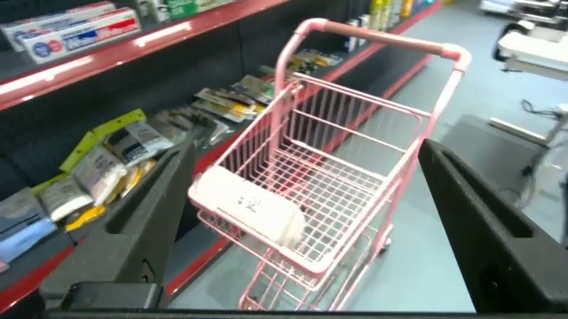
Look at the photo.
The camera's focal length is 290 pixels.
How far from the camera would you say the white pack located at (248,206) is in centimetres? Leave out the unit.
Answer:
52.7
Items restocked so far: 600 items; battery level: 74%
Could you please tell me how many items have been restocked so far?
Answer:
So far, 600 items have been restocked.
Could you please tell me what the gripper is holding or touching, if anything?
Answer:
The gripper is not holding or touching anything.
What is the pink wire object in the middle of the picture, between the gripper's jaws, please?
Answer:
A shopping cart
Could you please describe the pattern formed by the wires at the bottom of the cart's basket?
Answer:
A grid pattern
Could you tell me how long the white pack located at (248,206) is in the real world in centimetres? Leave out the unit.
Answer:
22.6
